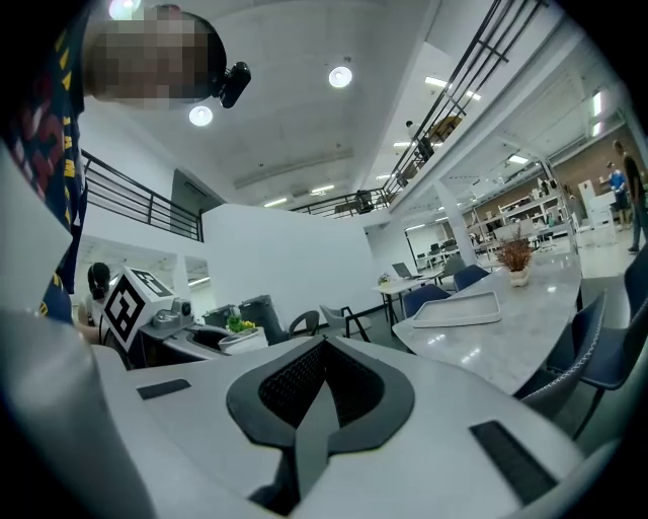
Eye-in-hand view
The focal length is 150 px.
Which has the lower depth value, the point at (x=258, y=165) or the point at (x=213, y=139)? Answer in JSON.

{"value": "point at (x=213, y=139)"}

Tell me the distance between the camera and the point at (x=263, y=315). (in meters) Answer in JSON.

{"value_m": 2.53}

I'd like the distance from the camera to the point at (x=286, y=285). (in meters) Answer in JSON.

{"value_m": 3.27}

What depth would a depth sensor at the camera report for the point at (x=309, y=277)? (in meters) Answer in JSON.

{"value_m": 3.32}

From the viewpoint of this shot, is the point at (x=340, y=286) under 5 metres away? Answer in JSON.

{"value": true}

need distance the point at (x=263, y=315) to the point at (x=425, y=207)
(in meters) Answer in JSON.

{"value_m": 6.33}

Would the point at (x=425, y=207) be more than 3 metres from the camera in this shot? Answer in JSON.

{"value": true}

